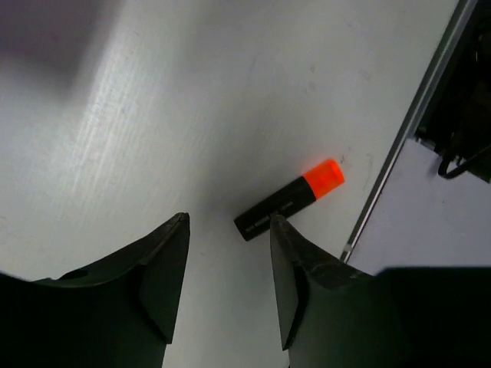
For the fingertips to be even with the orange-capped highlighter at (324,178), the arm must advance 9 centimetres.
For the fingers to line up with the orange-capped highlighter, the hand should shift 8 centimetres right.
